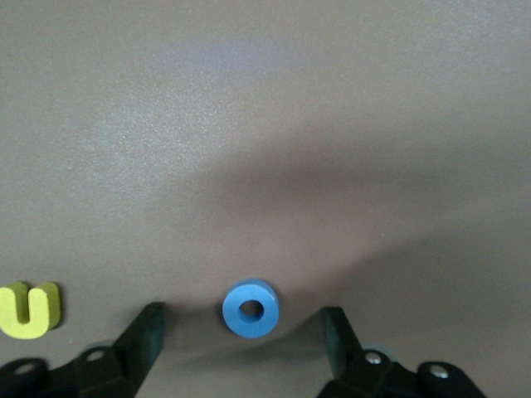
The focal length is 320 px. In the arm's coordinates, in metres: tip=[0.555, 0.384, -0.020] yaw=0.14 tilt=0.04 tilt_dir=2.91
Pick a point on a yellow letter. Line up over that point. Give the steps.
Yellow letter: at (28, 315)
Where the gripper would land: (246, 317)
Offset right in the picture ≈ -0.098 m
Offset up in the picture ≈ 0.010 m
Picture right, in the arm's axes = (cos(yaw), sin(yaw)) = (cos(0.14), sin(0.14)) = (0.990, 0.140)
Picture up, in the arm's axes = (-sin(yaw), cos(yaw)) = (-0.140, 0.990)
Move = offset right × picture right + offset up × picture up = -0.098 × (0.990, 0.140) + 0.010 × (-0.140, 0.990) = (-0.098, -0.004) m
Goal = tip + move = (0.555, 0.384) + (-0.098, -0.004) = (0.457, 0.380) m
Length of the move = √((-0.098)² + (-0.004)²) = 0.098 m
Lined up before the move (within 0.02 m)? 0.098 ≥ 0.02, so no
